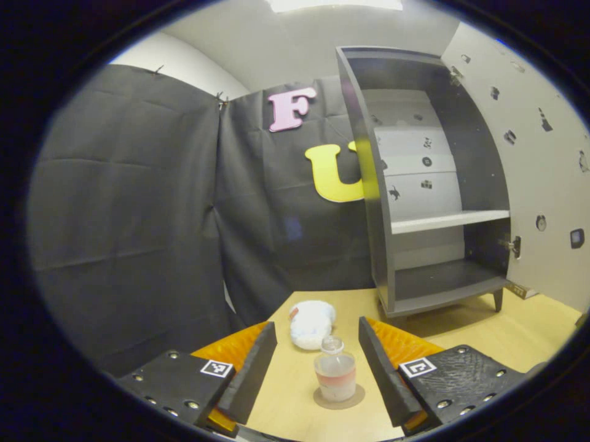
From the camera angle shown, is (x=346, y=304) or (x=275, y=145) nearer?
(x=346, y=304)

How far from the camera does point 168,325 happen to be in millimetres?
580

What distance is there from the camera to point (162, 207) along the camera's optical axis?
2.391ft

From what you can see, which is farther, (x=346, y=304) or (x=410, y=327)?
(x=346, y=304)

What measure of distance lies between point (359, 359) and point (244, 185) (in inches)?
37.34

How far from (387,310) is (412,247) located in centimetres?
34.7

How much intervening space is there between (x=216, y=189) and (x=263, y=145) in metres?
0.369

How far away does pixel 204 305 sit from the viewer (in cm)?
78.8

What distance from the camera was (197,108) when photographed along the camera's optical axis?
95.2cm

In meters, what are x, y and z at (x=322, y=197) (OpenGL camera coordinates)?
(0.123, 0.119, -0.879)

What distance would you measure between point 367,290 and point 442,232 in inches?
17.27

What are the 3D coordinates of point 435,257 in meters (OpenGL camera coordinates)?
(0.516, -0.155, -0.582)

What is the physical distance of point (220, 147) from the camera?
3.366 ft

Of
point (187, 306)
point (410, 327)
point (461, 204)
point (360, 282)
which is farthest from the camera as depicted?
point (360, 282)

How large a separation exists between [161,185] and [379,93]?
108.0cm

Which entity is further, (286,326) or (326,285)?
(326,285)

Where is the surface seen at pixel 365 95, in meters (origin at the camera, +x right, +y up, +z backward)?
(0.290, 0.635, -0.658)

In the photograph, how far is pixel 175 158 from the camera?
0.814m

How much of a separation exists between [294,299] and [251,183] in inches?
26.47

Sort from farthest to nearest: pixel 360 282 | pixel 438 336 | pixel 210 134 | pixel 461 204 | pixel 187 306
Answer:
pixel 210 134 > pixel 360 282 > pixel 187 306 > pixel 461 204 > pixel 438 336

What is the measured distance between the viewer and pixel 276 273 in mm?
956

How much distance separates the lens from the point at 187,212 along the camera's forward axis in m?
0.847

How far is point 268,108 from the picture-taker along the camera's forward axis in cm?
98.7
